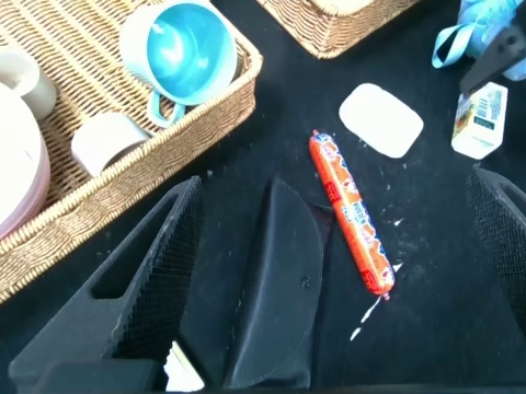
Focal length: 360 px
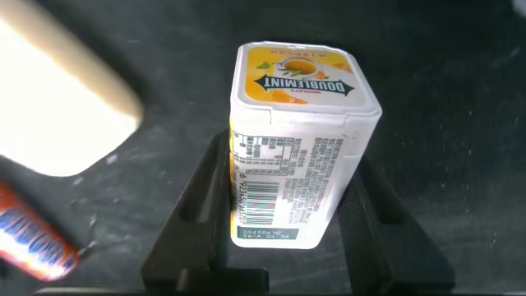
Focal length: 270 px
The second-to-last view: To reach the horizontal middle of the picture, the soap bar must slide left.
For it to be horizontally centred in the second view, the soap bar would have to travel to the right.
